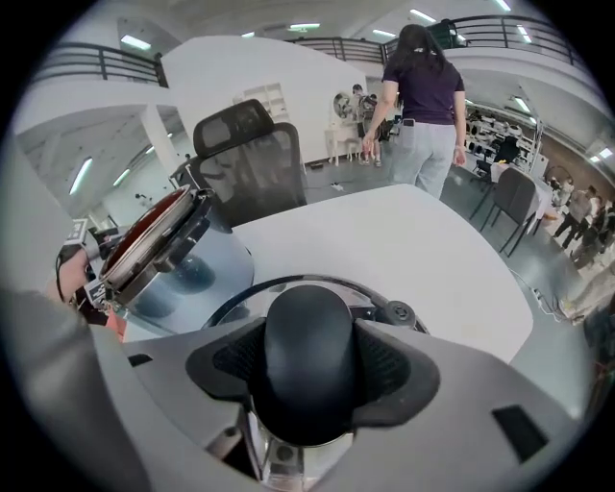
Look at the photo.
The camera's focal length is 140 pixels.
- Depth reading at the spot at pixel x=330, y=191, in inches?
- 84.5 inches
- how much behind the spot at pixel x=425, y=255 is the spot at pixel x=346, y=122
In inches, please.
- 96.8 inches
- Figure out whether the spot at pixel x=246, y=173 or the spot at pixel x=445, y=277 is nearer the camera.
- the spot at pixel x=445, y=277
- In terms of depth, which comes first from the camera: the spot at pixel x=437, y=264 or the spot at pixel x=413, y=188?
- the spot at pixel x=437, y=264
- Estimate, in the real 3D scene, the distance from the spot at pixel x=246, y=173 to the spot at pixel x=330, y=191. In inches, please.
- 68.9 inches
